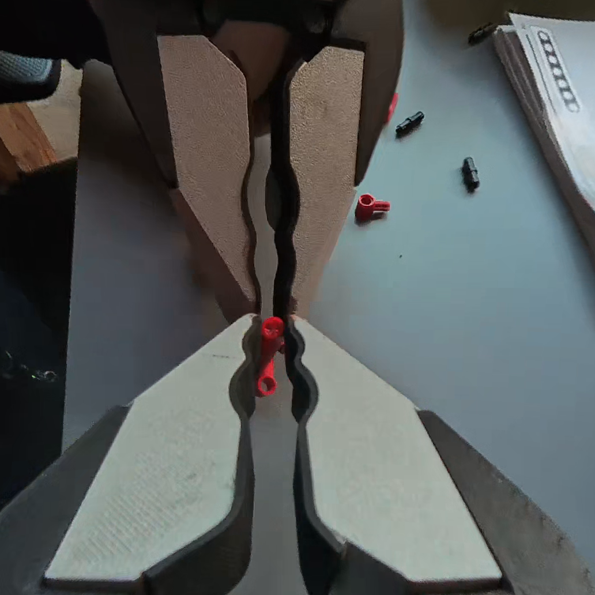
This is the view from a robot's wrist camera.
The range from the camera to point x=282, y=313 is 169mm.
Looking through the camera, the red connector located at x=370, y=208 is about 225mm away.
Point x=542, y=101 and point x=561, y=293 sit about 102mm from each other.
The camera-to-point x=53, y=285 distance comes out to 320mm.
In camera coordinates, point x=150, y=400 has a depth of 94mm.
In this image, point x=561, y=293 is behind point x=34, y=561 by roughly 152mm.
